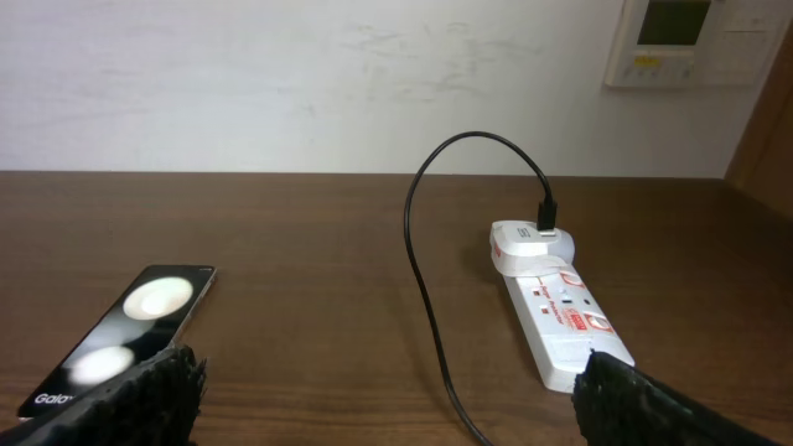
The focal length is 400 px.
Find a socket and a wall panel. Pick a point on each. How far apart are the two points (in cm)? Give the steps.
Socket: pixel (556, 301), depth ≈ 33.4 cm
Wall panel: pixel (688, 40), depth ≈ 52.1 cm
Gap in the image plane ≈ 39.4 cm
Depth gap = 52.1 − 33.4 = 18.7 cm
Straight-line distance = √(gap in the image plane² + depth gap²) = √(39.4² + 18.7²) = 43.6 cm
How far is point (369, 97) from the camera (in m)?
0.567
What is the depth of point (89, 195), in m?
0.545
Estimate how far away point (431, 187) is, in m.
0.586
